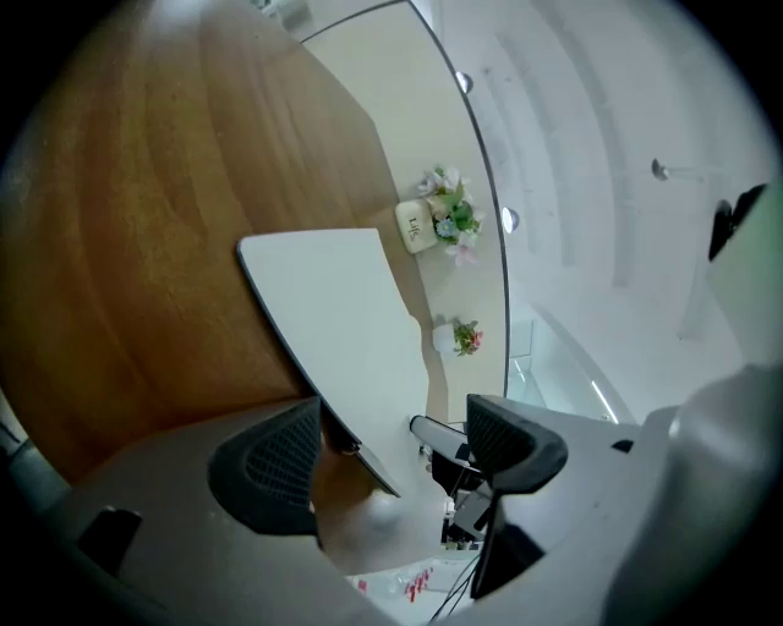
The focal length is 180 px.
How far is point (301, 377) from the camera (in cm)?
9.9
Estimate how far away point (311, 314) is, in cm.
10.7
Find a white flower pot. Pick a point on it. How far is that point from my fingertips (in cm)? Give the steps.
Where the fingertips would meet: pixel (408, 393), depth ≈ 11.0 cm
White flower pot: pixel (414, 218), depth ≈ 38.3 cm
Ahead = object depth - fingertip depth = 38.3 - 11.0 = 27.3 cm
Right of the fingertips ≈ 3.2 cm
Down from the fingertips ≈ -25.5 cm
Straight-line distance = sqrt(ahead^2 + right^2 + down^2) = sqrt(27.3^2 + 3.2^2 + (-25.5)^2) = 37.5 cm
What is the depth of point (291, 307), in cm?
9.4
